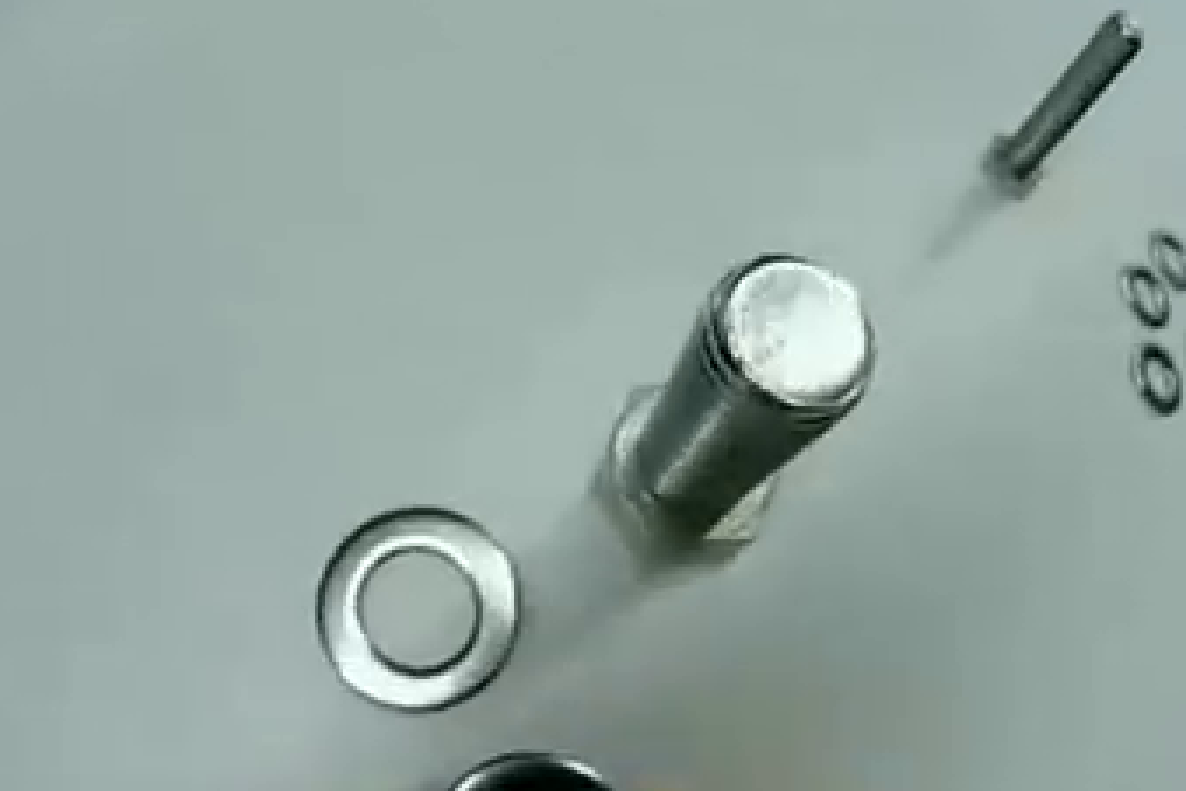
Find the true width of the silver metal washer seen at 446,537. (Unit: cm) 3.6 cm
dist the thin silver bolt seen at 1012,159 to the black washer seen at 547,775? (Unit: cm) 18.3 cm
